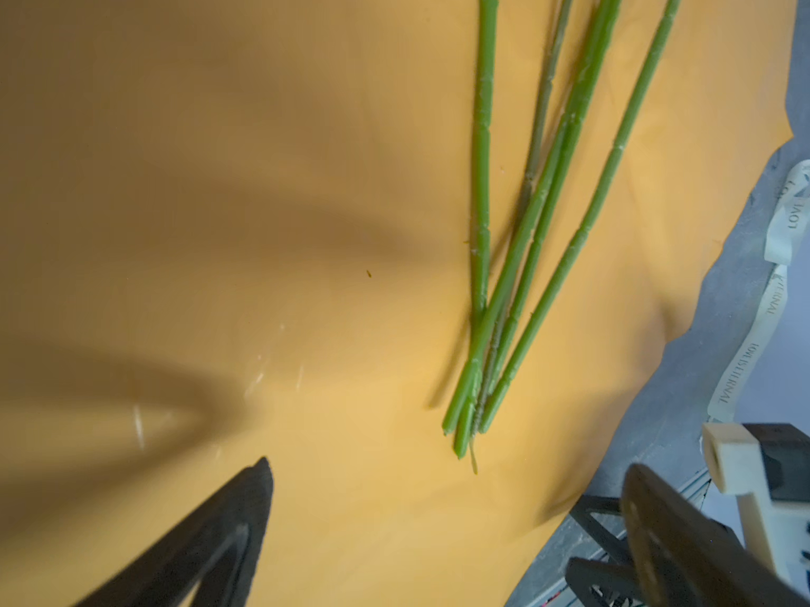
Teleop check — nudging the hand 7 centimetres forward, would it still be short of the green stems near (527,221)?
Yes
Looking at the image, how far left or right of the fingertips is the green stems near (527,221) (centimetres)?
Right: 4.2 centimetres
